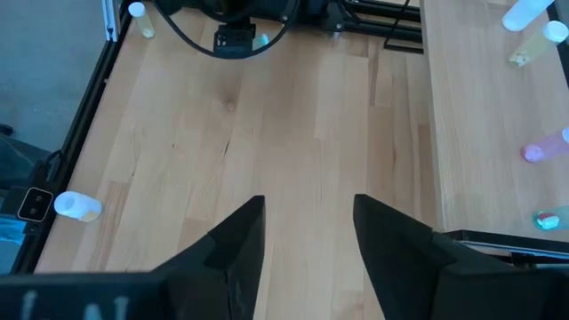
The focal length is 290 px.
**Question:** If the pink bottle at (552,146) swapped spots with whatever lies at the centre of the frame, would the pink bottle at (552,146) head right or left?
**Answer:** left

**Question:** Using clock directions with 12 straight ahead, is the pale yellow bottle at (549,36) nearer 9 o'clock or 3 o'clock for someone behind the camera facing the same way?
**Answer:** 3 o'clock

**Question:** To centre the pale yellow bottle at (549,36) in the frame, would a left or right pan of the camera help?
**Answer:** right

